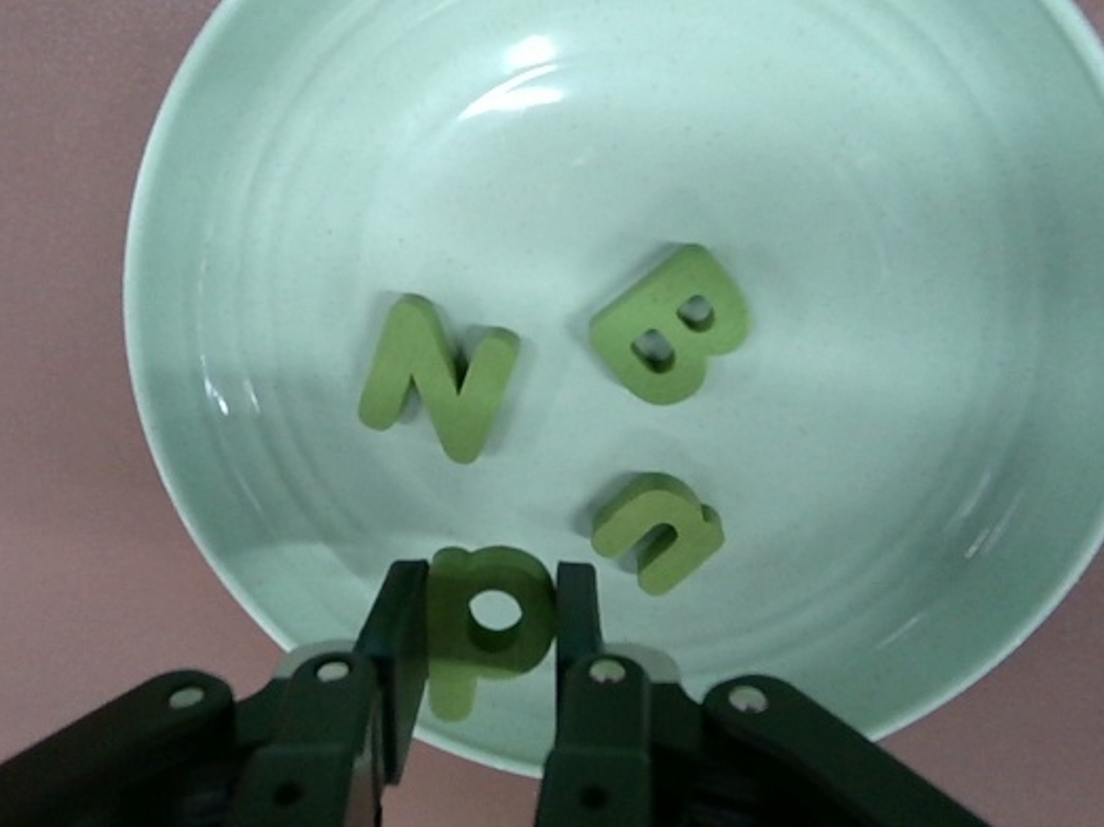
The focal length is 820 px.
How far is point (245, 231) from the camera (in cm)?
17.7
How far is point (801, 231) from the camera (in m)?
0.170
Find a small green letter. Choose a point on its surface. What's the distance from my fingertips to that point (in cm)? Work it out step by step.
Where the fingertips would meet: pixel (489, 638), depth ~ 16.4 cm
Small green letter: pixel (653, 501), depth ~ 18.3 cm
Forward = object depth - fingertip depth = 18.3 - 16.4 = 1.9 cm
Right of the fingertips ~ 3.5 cm
Down from the fingertips ~ -2.4 cm
Total distance = sqrt(forward**2 + right**2 + down**2) = sqrt(1.9**2 + 3.5**2 + (-2.4)**2) = 4.6 cm
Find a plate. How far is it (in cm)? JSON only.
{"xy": [573, 55], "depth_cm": 16.4}
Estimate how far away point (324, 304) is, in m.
0.185
